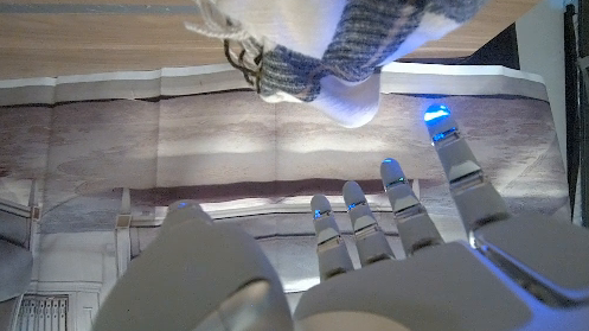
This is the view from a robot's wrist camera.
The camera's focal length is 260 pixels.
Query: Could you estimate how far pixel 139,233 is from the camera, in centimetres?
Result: 51 centimetres
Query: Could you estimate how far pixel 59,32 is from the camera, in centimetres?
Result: 45 centimetres
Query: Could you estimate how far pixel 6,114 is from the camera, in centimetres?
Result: 60 centimetres
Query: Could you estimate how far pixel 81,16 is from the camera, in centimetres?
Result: 42 centimetres
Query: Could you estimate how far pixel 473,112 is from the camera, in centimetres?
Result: 55 centimetres
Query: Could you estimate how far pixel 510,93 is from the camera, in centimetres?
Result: 56 centimetres
